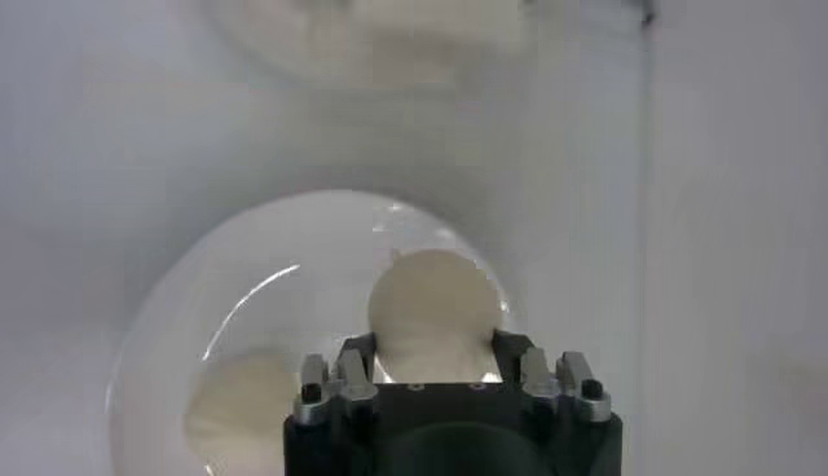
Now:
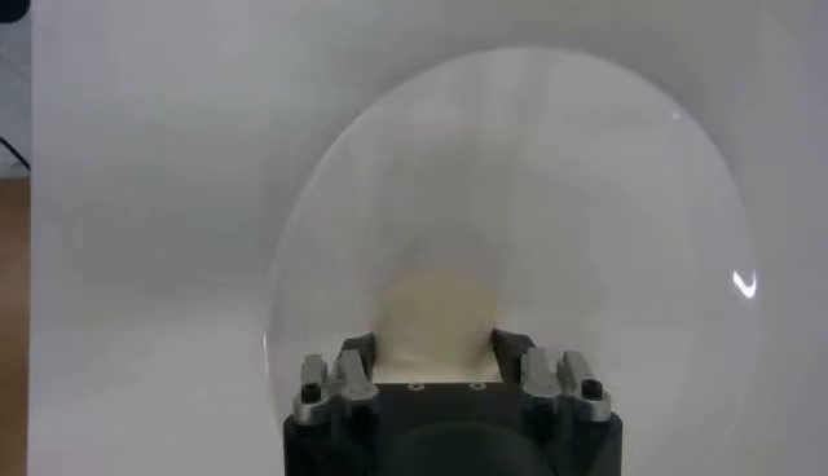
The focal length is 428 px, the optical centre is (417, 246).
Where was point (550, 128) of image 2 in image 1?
[351, 245]
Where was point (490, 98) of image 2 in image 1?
[299, 228]
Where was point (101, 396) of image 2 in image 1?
out of view
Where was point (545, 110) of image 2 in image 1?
[345, 233]
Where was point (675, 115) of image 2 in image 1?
[446, 234]
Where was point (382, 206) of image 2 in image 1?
[213, 310]
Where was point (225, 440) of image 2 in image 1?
out of view
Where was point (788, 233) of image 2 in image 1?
[556, 310]
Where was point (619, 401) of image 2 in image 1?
hidden
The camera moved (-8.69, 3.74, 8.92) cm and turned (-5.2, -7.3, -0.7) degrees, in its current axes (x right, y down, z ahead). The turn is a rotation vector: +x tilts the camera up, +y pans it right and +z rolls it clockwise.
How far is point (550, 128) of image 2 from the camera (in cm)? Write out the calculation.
Same point in image 1: (351, 245)
Lens distortion: small
Corrected for the turn = (351, 245) rotated by (5.2, 7.3, 0.7) degrees = (406, 206)
Shift in x = 406 - 550 = -144 px
Pixels from centre = 406 - 417 = -11 px
Depth = (focal length * move right - pixels from centre * move ahead) / shift = (428 * (-8.69) - (-11) * 8.92) / (-144) = (-3719.32 - (-98.12)) / (-144) = -3621.2 / (-144) = 25.1 cm
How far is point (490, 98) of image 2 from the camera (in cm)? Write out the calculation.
Same point in image 1: (299, 228)
Lens distortion: small
Corrected for the turn = (299, 228) rotated by (5.2, 7.3, 0.7) degrees = (356, 189)
Shift in x = 356 - 490 = -134 px
Pixels from centre = 356 - 417 = -61 px
Depth = (focal length * move right - pixels from centre * move ahead) / shift = (428 * (-8.69) - (-61) * 8.92) / (-134) = (-3719.32 - (-544.12)) / (-134) = -3175.2 / (-134) = 23.7 cm
